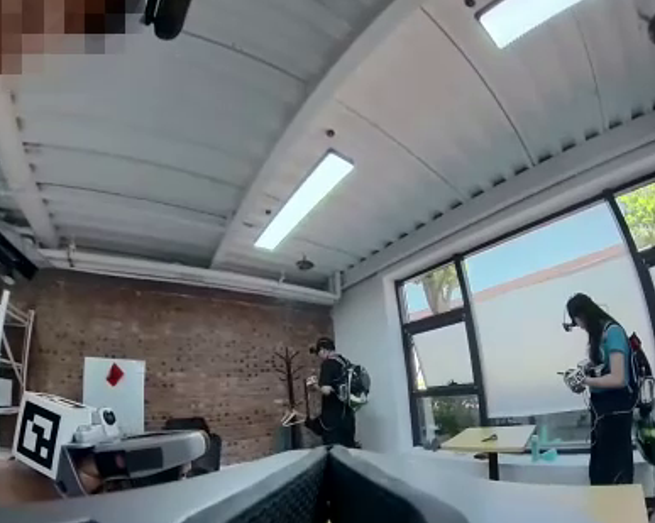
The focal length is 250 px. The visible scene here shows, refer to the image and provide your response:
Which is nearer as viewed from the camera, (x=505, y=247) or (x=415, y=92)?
(x=415, y=92)

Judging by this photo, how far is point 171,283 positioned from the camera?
289.9 cm

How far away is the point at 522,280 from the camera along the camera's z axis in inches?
89.27

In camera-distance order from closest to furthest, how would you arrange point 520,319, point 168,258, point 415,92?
point 415,92, point 520,319, point 168,258

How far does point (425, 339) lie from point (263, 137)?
273.4 centimetres

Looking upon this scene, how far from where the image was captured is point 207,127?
1.679 meters

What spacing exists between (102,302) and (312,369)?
9.326ft

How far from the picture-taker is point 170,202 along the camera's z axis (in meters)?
2.273

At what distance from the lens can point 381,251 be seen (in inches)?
132.04

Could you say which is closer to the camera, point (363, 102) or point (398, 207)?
point (363, 102)

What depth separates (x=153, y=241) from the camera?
2735 millimetres

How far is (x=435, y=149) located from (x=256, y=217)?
1.748 meters

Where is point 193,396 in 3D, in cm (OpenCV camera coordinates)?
(-156.6, 148.6, 247.2)

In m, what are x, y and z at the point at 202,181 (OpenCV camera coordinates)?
(-1.065, -0.715, 2.126)

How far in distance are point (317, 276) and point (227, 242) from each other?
1.732 meters

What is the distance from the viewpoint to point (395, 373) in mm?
2877

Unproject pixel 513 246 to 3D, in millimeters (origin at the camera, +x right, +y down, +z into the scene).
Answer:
(1974, -243, 2421)

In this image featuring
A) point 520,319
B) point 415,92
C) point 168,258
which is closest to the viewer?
point 415,92

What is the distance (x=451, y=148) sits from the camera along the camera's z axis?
1.921 m

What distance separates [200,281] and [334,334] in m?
2.144

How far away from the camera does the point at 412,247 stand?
9.782 feet

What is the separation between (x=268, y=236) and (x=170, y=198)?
1.016 m
